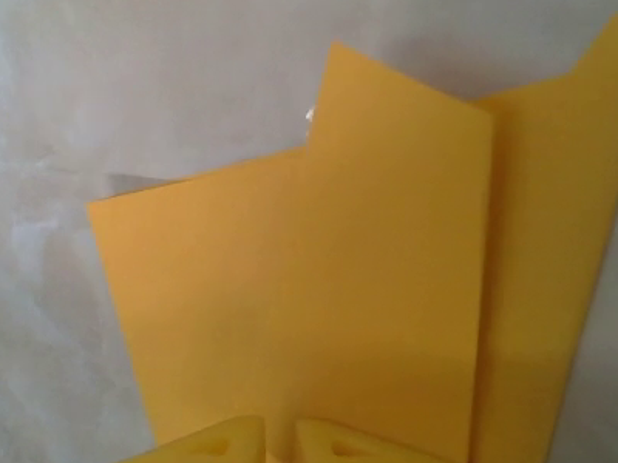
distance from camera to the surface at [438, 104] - 65 mm
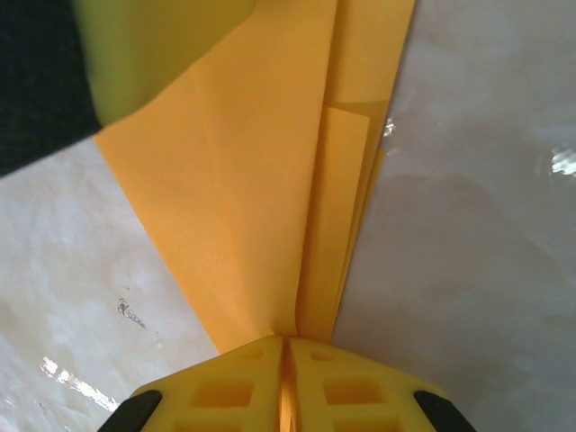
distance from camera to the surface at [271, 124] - 76 mm
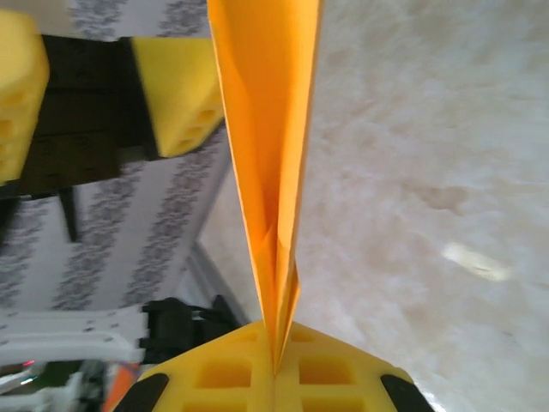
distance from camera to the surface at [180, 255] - 757 mm
